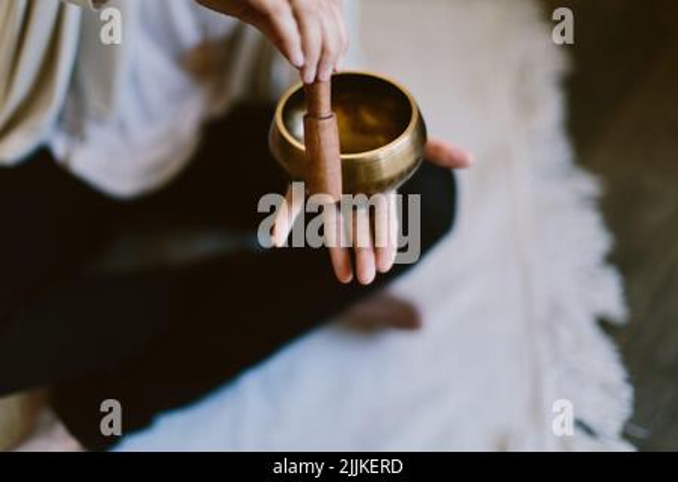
The width across the brass singing bowl at <360, 133> works out to 13.1 centimeters.
The width across the wooden mallet at <323, 142> works out to 2.5 centimeters.
